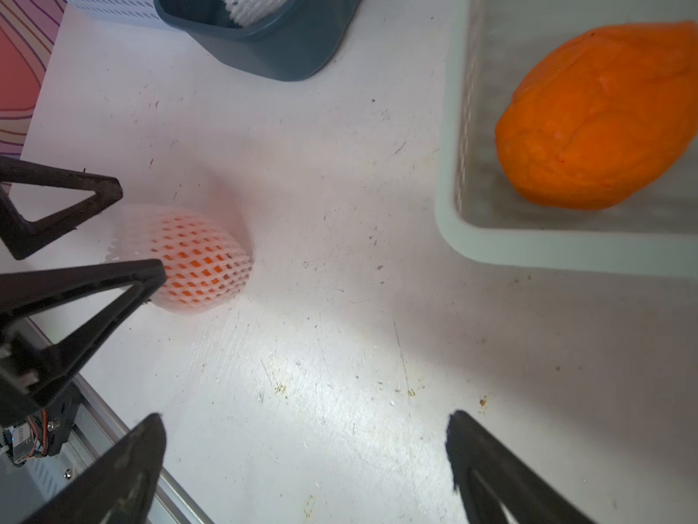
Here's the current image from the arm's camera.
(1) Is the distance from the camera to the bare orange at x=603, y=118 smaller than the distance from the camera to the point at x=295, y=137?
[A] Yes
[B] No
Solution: [A]
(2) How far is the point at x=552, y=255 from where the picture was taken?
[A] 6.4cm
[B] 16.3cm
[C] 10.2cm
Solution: [C]
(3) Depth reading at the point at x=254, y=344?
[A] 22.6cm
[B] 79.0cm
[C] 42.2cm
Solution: [A]
